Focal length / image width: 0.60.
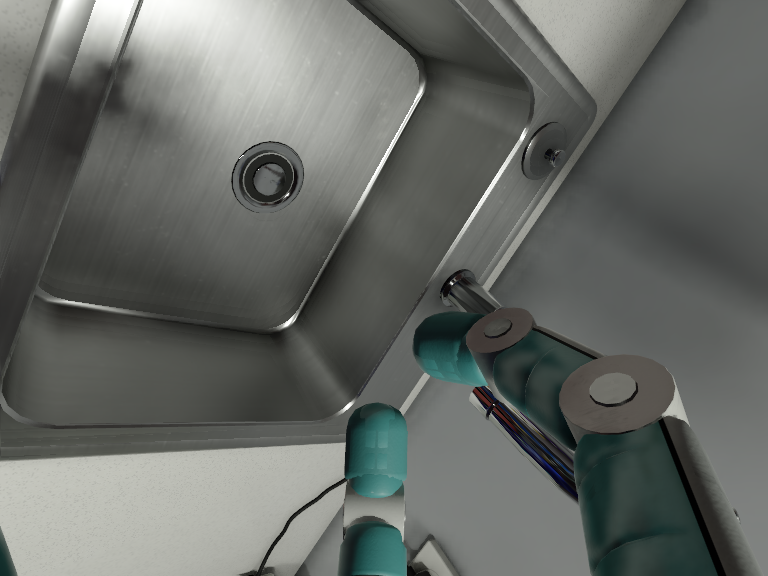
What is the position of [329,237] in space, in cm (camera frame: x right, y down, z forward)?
(-7.7, -7.2, 67.2)

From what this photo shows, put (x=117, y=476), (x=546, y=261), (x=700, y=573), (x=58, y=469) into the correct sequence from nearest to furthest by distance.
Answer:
(x=700, y=573), (x=58, y=469), (x=117, y=476), (x=546, y=261)

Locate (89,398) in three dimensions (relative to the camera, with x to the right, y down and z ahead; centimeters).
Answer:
(-27.6, 10.3, 44.4)

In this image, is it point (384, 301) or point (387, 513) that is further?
point (384, 301)

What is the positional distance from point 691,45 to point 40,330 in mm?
759

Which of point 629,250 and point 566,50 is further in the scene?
point 629,250

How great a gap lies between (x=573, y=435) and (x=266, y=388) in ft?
1.845

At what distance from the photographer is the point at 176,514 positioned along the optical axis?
1.820 ft

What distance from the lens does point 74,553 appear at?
500mm

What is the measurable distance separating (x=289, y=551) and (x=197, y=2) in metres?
0.754

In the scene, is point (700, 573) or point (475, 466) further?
point (475, 466)

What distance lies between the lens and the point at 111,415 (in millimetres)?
442

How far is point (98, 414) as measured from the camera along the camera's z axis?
435 millimetres

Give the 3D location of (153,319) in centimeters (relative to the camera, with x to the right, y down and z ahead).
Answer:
(-28.6, 3.9, 58.7)

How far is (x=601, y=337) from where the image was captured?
1.771 ft

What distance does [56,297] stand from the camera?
0.515 metres

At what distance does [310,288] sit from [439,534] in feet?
1.259

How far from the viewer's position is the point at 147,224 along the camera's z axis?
1.721ft

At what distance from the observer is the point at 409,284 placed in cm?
59.1

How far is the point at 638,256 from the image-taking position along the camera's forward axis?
0.529 m

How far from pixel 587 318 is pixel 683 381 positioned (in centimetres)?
11.6

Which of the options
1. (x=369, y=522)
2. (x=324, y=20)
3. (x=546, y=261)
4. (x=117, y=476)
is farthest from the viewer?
(x=546, y=261)

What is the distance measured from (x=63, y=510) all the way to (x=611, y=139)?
718 millimetres
